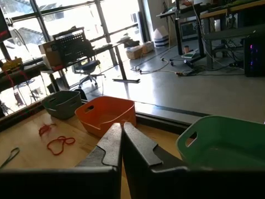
Prompt: Checking: how far is the teal-green basket at (235, 144) from my camera right now in cm? Leave out the unit.
Response: 27.1

Prompt: What's the lateral misalignment of the teal-green basket at (235, 144) relative to the jaws in cm?
Response: 18.7 right

Prompt: Measure how far the teal-green basket at (235, 144) sits above or below the gripper's centerline in the wrist view. [cm]
Response: 10.3 down

